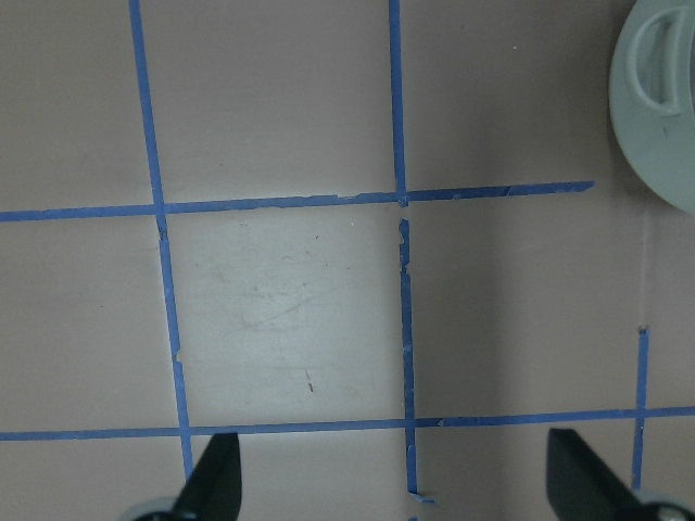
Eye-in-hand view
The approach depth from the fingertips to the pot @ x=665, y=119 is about 22.4cm.
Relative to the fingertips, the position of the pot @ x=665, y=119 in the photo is higher.
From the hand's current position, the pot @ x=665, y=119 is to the right.
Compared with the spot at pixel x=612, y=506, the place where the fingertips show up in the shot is higher.
